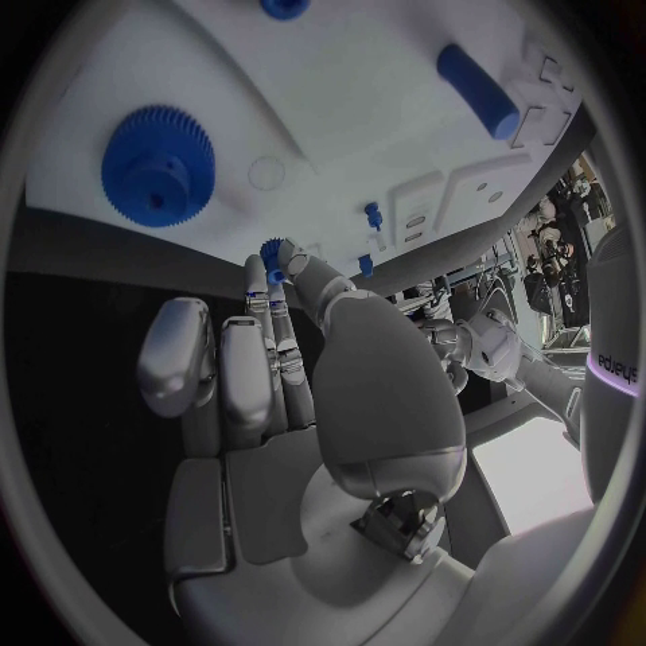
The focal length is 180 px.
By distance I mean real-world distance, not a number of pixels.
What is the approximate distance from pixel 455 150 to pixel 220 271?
246mm

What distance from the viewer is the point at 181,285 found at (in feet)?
0.588

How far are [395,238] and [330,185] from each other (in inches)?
5.28

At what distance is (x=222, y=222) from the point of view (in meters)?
0.118

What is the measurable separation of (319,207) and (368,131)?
2.63 inches

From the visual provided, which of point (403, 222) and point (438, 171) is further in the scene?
point (403, 222)

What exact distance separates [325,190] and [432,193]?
0.346 feet

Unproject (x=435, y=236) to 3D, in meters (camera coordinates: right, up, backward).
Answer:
(0.184, 0.108, -0.236)

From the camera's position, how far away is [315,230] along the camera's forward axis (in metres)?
0.169

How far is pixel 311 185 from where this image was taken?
0.376ft

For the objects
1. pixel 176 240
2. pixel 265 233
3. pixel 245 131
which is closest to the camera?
pixel 245 131

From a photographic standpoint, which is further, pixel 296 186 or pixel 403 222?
pixel 403 222

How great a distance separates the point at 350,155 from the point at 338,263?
16.0cm

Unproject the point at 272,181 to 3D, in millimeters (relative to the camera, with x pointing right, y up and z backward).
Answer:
(-29, 73, -102)

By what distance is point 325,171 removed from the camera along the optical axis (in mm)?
105

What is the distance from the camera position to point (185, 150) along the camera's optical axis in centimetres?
5.1

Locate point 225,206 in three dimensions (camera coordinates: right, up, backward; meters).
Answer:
(-0.063, 0.064, -0.106)

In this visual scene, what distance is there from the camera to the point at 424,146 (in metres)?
0.092

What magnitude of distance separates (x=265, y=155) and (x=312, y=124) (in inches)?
1.18

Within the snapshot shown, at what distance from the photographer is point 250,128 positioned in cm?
6.6

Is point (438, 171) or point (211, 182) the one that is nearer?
point (211, 182)

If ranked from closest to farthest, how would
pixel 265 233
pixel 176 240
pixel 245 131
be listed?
pixel 245 131 < pixel 176 240 < pixel 265 233

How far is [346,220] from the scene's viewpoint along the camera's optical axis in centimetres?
16.5
